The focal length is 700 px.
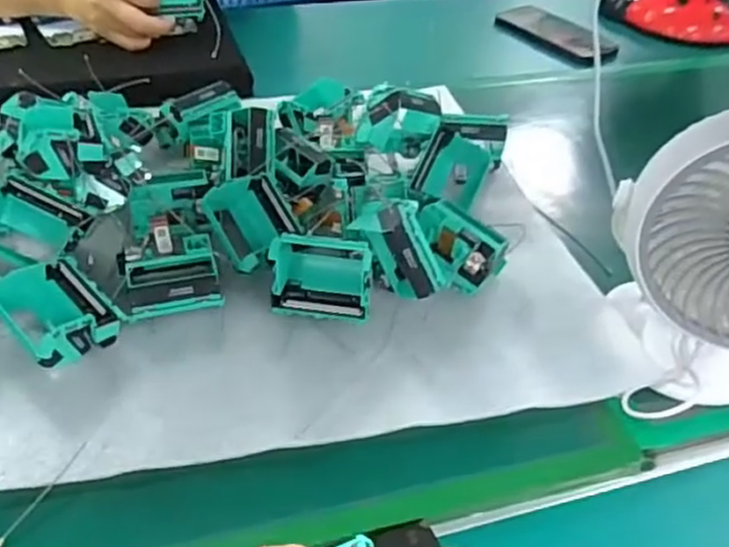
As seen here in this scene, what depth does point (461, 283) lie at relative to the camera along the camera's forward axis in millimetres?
517

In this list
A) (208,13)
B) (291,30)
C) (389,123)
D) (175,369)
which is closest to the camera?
(175,369)

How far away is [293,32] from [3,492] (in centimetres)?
79.9

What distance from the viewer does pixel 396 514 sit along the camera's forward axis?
1.333ft

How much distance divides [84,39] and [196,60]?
4.94 inches

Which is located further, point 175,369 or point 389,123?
point 389,123

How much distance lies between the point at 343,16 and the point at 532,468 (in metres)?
0.796

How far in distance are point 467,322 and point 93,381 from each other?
0.261m

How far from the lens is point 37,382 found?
0.443 metres

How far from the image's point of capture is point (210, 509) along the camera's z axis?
389 mm

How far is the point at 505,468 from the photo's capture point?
1.366 ft

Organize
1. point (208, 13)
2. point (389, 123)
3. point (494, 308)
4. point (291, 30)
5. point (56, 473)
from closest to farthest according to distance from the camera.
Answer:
point (56, 473), point (494, 308), point (389, 123), point (208, 13), point (291, 30)

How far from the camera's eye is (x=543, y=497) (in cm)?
41.0

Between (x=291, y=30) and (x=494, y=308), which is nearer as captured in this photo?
(x=494, y=308)

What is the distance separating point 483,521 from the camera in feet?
1.348

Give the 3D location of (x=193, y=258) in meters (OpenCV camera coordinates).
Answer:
(-0.125, -0.011, 0.502)

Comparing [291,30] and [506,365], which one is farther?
[291,30]

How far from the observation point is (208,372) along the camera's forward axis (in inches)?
18.13

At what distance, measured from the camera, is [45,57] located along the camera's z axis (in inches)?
28.14

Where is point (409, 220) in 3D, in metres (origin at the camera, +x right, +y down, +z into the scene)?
(0.030, -0.036, 0.471)

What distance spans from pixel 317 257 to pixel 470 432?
16.9cm

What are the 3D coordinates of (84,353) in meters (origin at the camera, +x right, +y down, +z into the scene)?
(-0.189, 0.054, 0.459)

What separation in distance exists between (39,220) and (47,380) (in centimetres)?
13.5
